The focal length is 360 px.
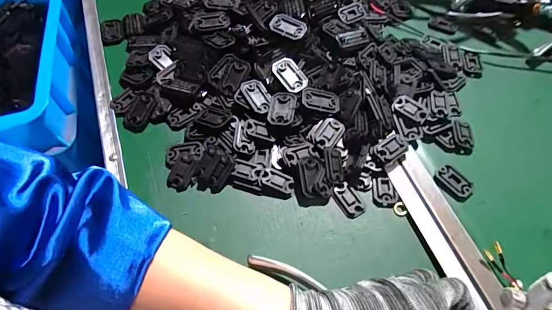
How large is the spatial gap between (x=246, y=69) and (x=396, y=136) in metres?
0.177

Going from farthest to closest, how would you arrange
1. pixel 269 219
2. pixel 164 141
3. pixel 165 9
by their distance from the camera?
1. pixel 165 9
2. pixel 164 141
3. pixel 269 219

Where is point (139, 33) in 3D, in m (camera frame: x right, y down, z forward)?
(-0.175, -0.156, 0.464)

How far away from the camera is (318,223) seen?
0.346 metres

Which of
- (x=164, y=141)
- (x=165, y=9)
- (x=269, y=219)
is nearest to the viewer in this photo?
(x=269, y=219)

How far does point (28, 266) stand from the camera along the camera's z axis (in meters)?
0.226

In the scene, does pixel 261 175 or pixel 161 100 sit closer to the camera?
pixel 261 175

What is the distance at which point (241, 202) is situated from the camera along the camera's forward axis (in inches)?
13.92

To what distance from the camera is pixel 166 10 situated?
471mm

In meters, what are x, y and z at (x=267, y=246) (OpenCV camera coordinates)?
(-0.008, 0.084, 0.333)

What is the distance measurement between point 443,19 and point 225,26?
0.297 metres

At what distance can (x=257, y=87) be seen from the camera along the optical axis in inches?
15.54

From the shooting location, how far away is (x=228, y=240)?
33.8 cm

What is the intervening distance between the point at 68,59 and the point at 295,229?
1.445 feet

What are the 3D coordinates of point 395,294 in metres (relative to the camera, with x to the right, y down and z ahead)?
(0.081, 0.095, 0.246)

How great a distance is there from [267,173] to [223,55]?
150mm

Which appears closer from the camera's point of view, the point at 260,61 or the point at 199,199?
the point at 199,199

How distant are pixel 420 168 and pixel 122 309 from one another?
295 mm

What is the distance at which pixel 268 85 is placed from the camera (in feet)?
1.306

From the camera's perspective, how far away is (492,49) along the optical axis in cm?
46.3

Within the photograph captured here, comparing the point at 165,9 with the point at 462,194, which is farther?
the point at 165,9

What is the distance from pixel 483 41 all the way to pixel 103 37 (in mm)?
488

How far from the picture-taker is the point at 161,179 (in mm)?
362
